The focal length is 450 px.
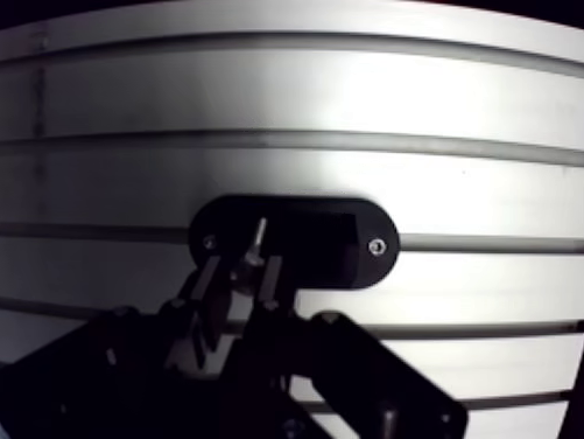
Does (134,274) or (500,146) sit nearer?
(500,146)

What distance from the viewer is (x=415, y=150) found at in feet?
0.718

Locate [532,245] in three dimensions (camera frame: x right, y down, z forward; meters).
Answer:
(0.133, 0.014, 0.222)

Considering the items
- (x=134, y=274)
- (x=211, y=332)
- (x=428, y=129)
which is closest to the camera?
(x=211, y=332)

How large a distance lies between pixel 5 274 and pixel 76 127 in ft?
0.360

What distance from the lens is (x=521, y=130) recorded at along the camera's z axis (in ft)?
0.677

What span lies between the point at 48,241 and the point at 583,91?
0.316m

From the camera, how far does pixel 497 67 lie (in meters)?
0.202

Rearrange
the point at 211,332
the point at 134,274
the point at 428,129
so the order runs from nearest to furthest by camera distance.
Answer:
the point at 211,332 → the point at 428,129 → the point at 134,274

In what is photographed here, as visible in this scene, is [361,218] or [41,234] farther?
[41,234]

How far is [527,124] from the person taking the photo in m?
0.206

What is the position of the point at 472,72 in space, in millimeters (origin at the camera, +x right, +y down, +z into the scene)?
(90, -75, 204)

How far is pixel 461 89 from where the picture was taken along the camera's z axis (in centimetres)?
20.6

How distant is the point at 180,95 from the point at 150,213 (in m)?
0.063

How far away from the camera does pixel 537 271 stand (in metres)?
0.219

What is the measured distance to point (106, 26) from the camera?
8.37 inches

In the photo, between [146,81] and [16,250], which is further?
[16,250]

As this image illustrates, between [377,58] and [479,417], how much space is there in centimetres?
21.5

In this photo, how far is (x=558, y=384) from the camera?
0.230 meters

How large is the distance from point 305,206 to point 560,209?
0.454ft

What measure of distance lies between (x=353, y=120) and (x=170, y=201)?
101mm

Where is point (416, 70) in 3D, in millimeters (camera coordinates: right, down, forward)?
(61, -74, 206)

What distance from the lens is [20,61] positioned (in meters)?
0.224
